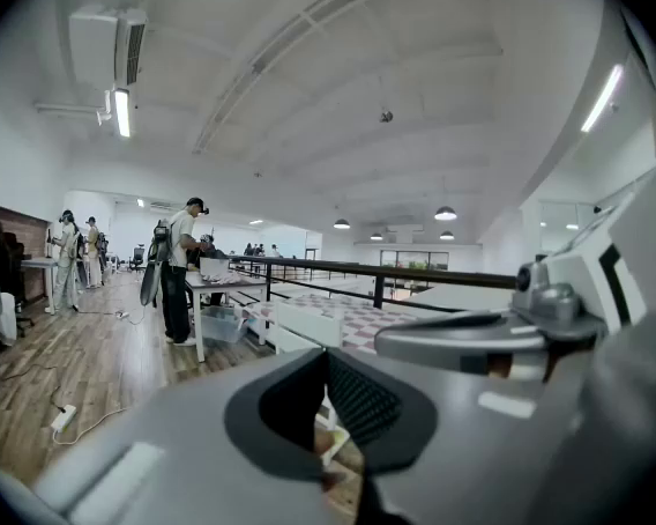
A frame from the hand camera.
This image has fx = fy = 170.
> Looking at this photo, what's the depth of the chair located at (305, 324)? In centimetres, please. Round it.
65 cm
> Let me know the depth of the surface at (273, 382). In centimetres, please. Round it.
6 cm
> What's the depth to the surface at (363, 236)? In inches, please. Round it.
238 in
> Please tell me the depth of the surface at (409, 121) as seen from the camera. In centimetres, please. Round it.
244 cm
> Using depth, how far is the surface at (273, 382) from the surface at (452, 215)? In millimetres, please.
4602 mm
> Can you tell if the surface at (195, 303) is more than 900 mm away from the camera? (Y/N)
Y
